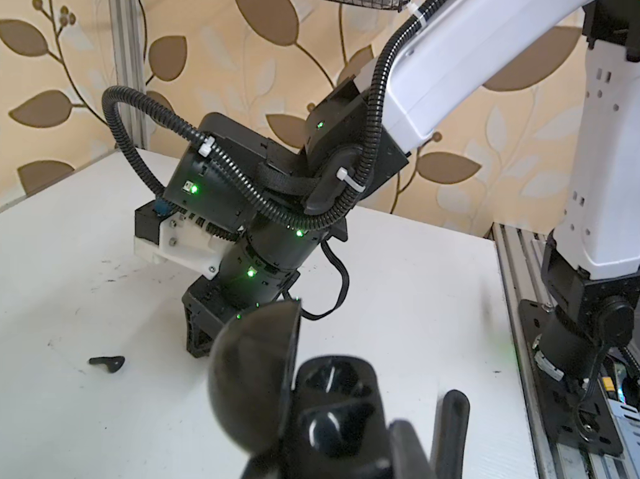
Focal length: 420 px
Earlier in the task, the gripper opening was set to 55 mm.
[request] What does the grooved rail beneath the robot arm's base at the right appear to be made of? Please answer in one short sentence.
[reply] The grooved rail appears to be made of metal.
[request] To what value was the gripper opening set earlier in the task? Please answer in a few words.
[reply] 55 mm
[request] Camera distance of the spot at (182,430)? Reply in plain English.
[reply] Looks like 37.4 centimetres.
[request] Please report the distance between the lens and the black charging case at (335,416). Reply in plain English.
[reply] Somewhere near 8.3 centimetres.
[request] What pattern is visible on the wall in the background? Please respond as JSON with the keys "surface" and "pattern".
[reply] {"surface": "wall", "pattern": "leaves and stems"}
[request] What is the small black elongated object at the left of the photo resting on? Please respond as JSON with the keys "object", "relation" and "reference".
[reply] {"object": "small black elongated object", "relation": "on", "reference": "white table"}
